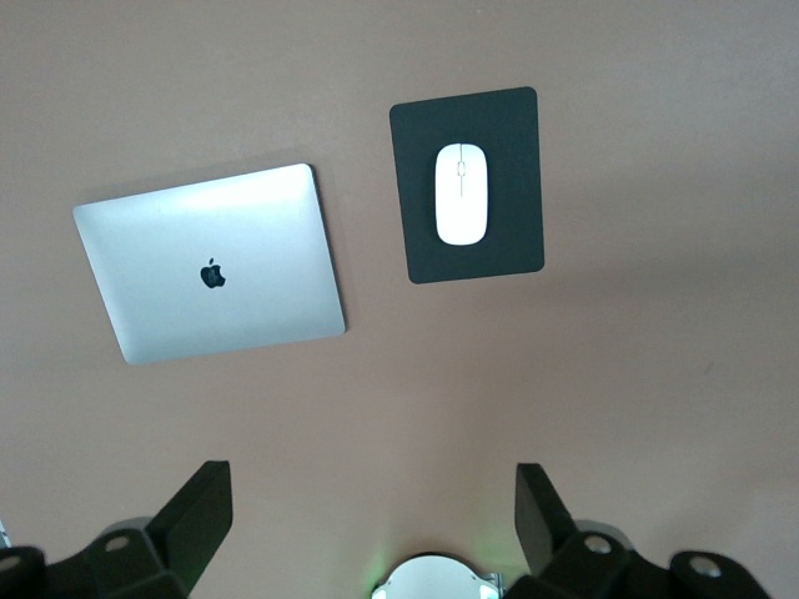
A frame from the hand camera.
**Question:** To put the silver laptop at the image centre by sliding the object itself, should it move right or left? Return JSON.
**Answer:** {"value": "right"}

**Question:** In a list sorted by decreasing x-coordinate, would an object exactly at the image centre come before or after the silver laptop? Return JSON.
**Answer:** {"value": "before"}

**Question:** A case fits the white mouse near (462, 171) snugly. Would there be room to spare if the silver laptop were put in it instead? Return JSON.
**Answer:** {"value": "no"}

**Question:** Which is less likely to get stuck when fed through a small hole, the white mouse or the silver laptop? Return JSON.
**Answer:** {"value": "the white mouse"}

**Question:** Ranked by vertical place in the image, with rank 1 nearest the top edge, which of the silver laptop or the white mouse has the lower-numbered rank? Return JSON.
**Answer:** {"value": "the white mouse"}

